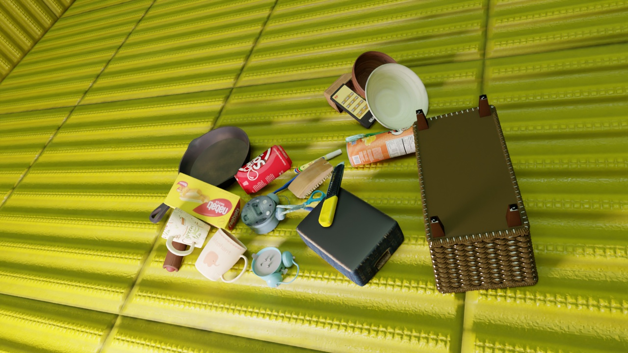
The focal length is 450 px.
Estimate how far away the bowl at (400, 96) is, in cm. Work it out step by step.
Edges: (396, 63), (396, 130)
Actual size across the view ≈ 16.9 cm
Size in pixels = 130 - 63 = 67 px
Depth = focal length · actual size / size in pixels = 450 · 16.9 / 67 = 113.5 cm
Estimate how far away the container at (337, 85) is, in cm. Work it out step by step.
Edges: (350, 73), (333, 108)
Actual size across the view ≈ 11.0 cm
Size in pixels = √((350 - 333)² + (108 - 73)²) = 39 px
Depth = focal length · actual size / size in pixels = 450 · 11.0 / 39 = 126.9 cm
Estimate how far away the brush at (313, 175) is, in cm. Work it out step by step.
Edges: (293, 194), (329, 162)
Actual size across the view ≈ 11.9 cm
Size in pixels = √((329 - 293)² + (194 - 162)²) = 48 px
Depth = focal length · actual size / size in pixels = 450 · 11.9 / 48 = 111.6 cm
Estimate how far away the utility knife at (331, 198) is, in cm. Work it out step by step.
Edges: (340, 163), (324, 227)
Actual size across the view ≈ 14.4 cm
Size in pixels = √((340 - 324)² + (227 - 163)²) = 66 px
Depth = focal length · actual size / size in pixels = 450 · 14.4 / 66 = 98.2 cm
